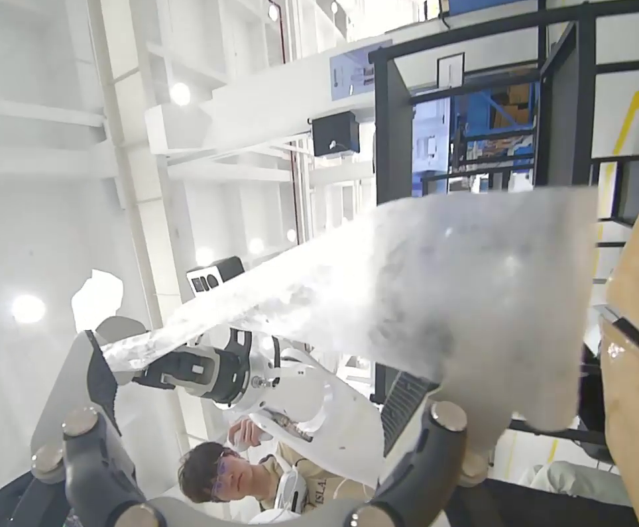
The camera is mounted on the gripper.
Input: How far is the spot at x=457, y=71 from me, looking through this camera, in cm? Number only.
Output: 331.4
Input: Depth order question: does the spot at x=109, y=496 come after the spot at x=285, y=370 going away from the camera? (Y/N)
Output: N
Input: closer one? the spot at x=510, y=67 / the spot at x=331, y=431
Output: spot at x=331, y=431
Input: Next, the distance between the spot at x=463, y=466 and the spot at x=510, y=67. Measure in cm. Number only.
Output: 408.0
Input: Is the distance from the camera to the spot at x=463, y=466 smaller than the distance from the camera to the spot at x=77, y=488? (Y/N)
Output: N
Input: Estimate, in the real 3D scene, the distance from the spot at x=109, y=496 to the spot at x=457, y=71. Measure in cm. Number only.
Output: 399.2
